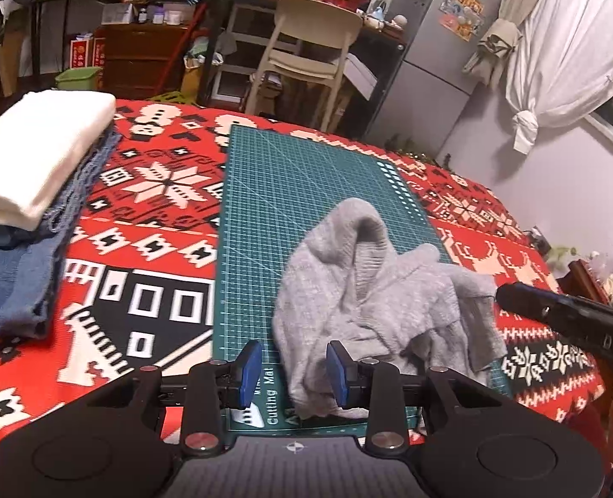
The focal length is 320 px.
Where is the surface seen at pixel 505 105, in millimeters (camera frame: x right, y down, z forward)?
(1116, -828, 1387)

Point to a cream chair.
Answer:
(312, 47)

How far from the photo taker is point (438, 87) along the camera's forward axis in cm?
152.9

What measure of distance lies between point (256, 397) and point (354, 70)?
5.632 ft

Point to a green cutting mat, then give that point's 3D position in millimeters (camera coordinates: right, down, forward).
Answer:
(295, 191), at (-13, -72, 389)

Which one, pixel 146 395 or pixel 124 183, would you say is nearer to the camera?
pixel 146 395

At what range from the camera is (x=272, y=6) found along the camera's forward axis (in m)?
1.396

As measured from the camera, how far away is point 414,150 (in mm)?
1772

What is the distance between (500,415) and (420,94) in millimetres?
1869

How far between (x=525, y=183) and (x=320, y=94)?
3.801 feet

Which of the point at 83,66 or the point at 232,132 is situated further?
the point at 83,66

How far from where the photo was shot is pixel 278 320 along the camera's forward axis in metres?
0.211

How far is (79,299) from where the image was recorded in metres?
0.197

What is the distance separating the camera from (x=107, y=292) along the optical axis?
0.211 metres

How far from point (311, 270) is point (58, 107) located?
0.336 metres

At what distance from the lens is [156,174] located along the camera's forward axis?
1.083 ft

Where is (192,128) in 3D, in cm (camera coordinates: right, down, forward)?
(-17.0, -18.6, 43.4)

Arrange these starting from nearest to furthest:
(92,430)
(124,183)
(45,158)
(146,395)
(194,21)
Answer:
(92,430)
(146,395)
(45,158)
(124,183)
(194,21)

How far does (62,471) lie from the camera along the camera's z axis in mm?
34
